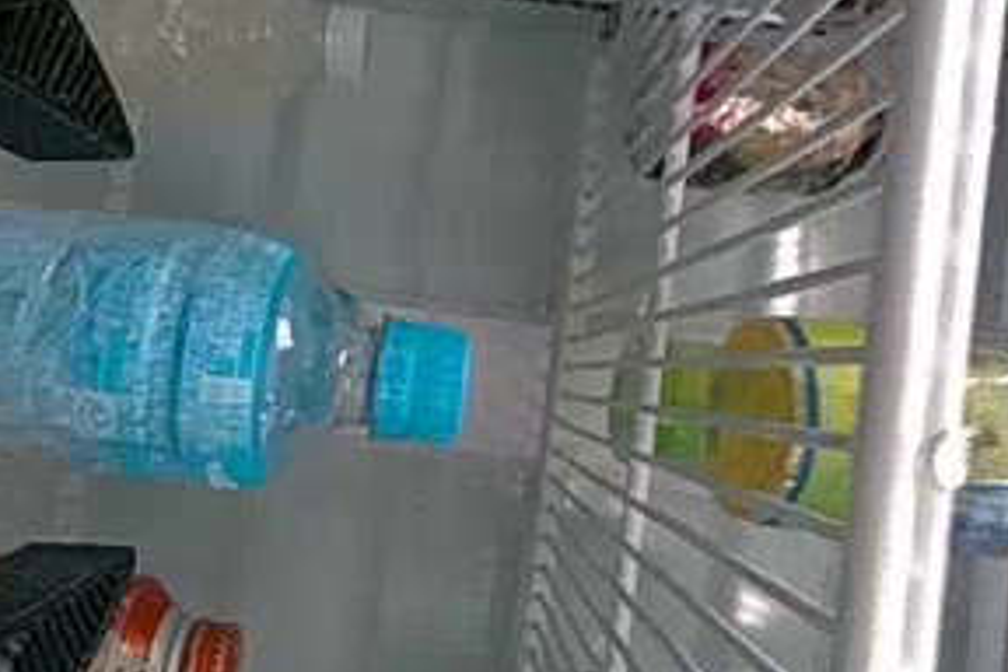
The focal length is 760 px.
Pushing the blue-wrapped bottle located at (x=131, y=341) from its right side in the image, would it travel toward the middle or the edge of the photo?
the edge
Would shoving the blue-wrapped bottle located at (x=131, y=341) rightward bring it closer to the middle of the picture?
yes
